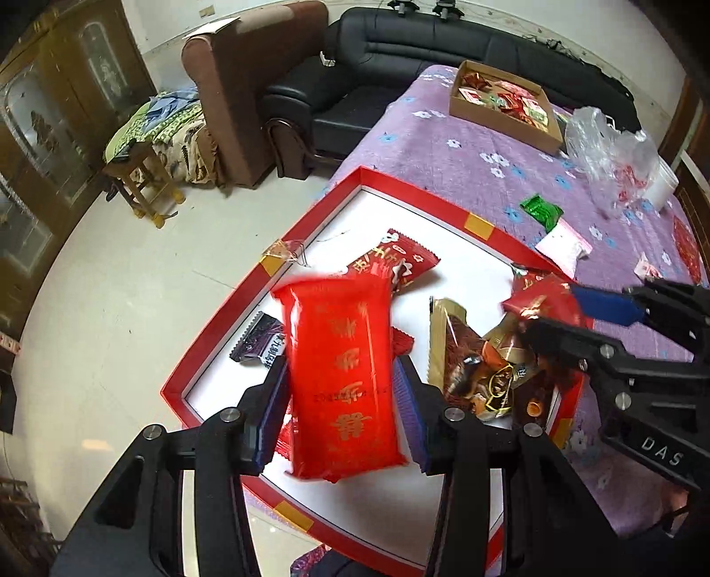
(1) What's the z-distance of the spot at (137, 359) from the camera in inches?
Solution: 39.7 inches or so.
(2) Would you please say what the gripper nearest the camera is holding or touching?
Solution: It appears to be holding a red packet with gold characters on it.
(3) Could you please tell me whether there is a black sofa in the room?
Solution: Yes, there is a black sofa in the background.
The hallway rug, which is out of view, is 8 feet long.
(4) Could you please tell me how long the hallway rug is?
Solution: 8 feet
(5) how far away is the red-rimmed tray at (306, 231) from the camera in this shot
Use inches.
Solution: 8.8 inches from the camera.
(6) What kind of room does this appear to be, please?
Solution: A living room
